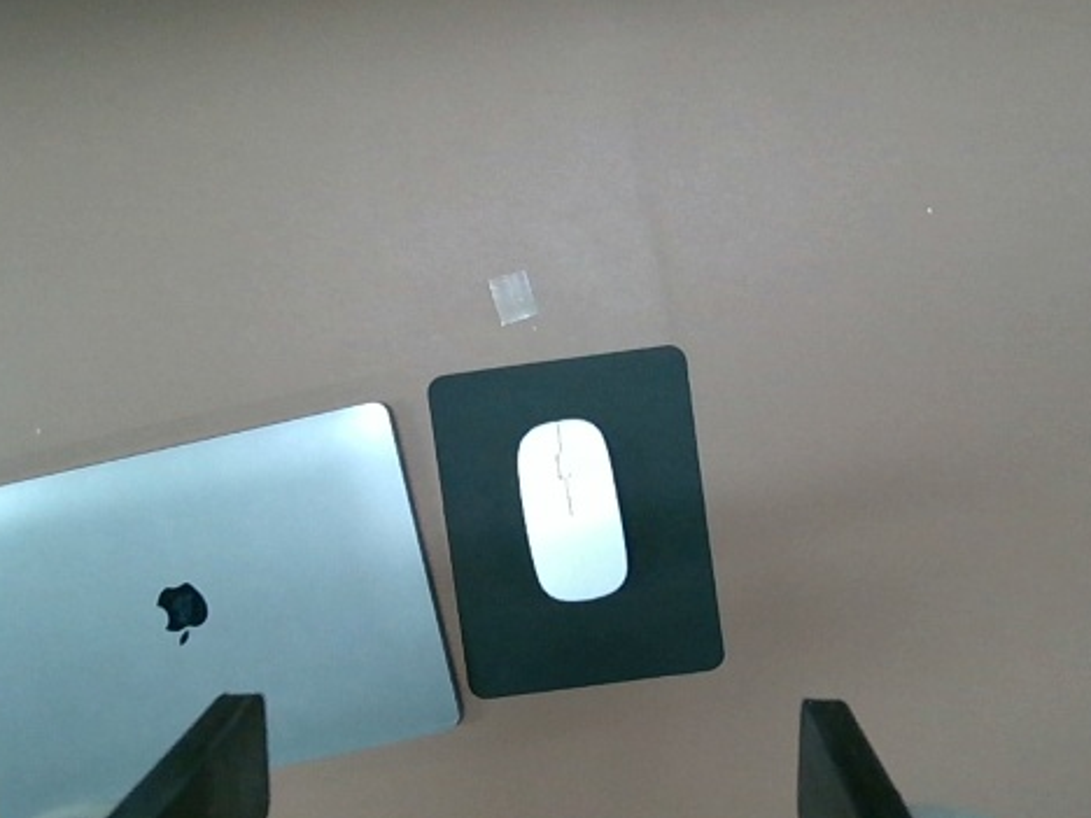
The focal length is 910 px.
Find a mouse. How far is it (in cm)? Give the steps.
Position in the image: (567, 483)
Endpoints: (556, 422), (586, 599)
Size in pixels = sqrt((586 - 556)**2 + (599 - 422)**2) = 180 px
Physical size ~ 11.0 cm
Distance from the camera = focal length * physical size / size in pixels = 910 * 11.0 / 180 = 55.6 cm
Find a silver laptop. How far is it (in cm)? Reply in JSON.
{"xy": [127, 590], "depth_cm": 56.2}
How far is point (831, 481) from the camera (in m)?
0.569
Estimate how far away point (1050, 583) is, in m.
0.569
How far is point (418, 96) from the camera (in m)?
0.564
